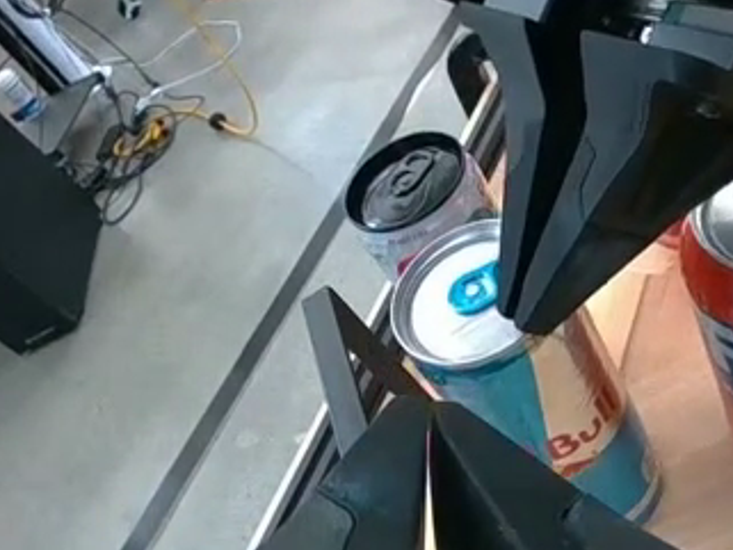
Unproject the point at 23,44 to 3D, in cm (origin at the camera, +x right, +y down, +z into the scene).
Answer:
(-146.0, -98.3, 315.8)

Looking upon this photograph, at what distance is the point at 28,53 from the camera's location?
3.199 meters

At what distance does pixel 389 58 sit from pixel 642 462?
2254 millimetres

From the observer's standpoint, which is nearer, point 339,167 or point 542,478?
point 542,478

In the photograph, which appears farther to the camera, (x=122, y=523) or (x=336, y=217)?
(x=336, y=217)

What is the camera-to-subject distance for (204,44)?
319.9 cm

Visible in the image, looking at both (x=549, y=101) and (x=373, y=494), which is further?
(x=549, y=101)

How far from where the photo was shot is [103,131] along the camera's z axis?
308.5 cm

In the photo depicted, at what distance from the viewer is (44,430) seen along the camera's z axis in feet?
6.782

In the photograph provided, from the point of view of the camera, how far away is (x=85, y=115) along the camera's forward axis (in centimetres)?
321.9

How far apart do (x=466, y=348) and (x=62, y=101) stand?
11.280 ft

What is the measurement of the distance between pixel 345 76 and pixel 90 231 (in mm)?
1034

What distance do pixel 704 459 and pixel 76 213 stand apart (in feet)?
8.362

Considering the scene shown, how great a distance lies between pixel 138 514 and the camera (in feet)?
5.544

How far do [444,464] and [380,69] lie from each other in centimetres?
237.7

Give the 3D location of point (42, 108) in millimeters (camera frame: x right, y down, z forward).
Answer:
(-1462, -751, 3336)

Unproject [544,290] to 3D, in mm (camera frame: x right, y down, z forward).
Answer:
(44, 4, 181)

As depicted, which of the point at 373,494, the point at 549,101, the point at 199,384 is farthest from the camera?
the point at 199,384

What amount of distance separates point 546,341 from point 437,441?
0.115 metres

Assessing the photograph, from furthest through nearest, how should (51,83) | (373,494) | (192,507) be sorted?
(51,83) → (192,507) → (373,494)

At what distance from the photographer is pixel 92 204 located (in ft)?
8.732

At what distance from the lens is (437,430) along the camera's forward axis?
3.70 inches

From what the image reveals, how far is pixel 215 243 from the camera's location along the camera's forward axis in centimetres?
221.9
